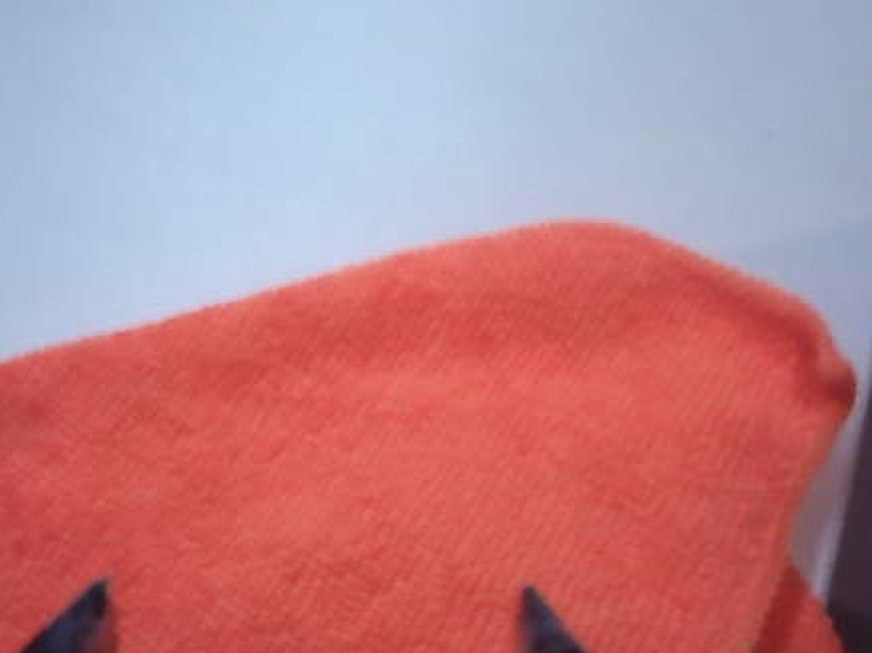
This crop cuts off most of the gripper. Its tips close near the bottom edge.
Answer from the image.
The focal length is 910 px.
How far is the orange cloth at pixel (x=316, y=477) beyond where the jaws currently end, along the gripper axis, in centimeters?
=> 6.2
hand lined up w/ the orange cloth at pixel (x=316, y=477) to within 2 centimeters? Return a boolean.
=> False
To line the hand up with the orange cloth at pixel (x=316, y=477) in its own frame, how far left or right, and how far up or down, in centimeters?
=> 0.6 left, 3.7 down
